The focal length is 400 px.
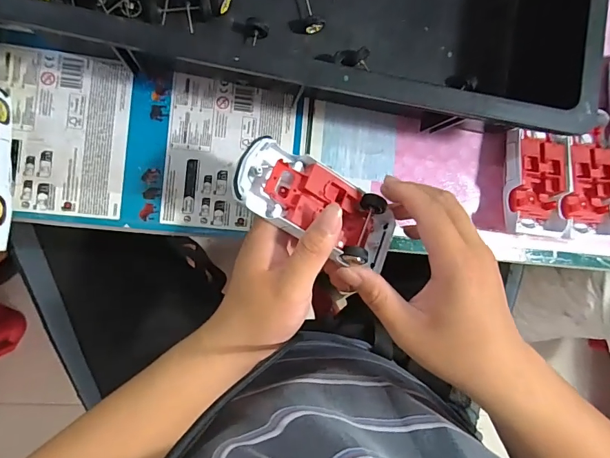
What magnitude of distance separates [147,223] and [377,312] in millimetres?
205

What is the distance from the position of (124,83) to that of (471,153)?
32.2 cm

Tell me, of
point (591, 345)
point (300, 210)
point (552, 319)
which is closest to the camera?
point (300, 210)

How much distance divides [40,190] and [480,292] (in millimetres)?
345

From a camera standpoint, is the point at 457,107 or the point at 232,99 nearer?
the point at 457,107

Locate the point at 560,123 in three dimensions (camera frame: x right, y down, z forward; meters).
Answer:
(0.193, -0.079, 0.303)

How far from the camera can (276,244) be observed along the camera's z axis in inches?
10.98

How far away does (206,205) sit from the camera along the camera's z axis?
352 millimetres

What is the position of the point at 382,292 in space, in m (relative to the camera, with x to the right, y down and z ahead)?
(0.053, 0.044, 0.277)

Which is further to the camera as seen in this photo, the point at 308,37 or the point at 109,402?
the point at 308,37

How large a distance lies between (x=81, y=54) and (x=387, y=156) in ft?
0.914

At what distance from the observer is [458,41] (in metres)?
0.384

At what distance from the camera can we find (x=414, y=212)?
26.7 cm

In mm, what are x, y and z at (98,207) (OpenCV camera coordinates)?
(-173, -18, 337)

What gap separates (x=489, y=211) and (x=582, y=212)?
90 millimetres

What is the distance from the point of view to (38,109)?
0.331 meters

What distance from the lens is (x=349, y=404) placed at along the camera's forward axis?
1.023ft

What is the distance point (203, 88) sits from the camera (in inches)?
13.85

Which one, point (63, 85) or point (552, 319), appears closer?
point (63, 85)

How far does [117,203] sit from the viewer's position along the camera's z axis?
34.0cm

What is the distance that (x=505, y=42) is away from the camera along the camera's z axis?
389 millimetres

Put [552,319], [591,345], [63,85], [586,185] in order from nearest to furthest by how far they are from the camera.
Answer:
[63,85] → [586,185] → [552,319] → [591,345]

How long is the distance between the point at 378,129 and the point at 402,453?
26.5 centimetres
